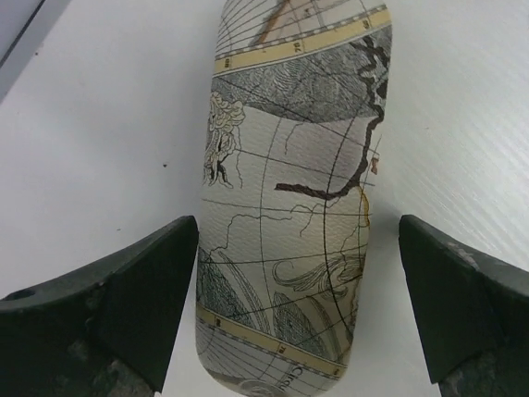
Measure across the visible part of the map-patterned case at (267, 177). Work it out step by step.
Actual size ≈ 5.4 cm
Edge pixels: (203, 171), (371, 189)
Size in pixels = √((371 - 203)² + (189 - 171)²) = 169 px
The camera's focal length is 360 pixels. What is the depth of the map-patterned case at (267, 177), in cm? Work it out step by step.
Depth = focal length × actual size / size in pixels = 360 × 5.4 / 169 = 11.5 cm
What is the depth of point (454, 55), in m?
0.138
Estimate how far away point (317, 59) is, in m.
0.107
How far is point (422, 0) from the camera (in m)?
0.137
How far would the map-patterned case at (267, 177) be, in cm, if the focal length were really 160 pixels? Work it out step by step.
Depth = focal length × actual size / size in pixels = 160 × 5.4 / 169 = 5.1 cm
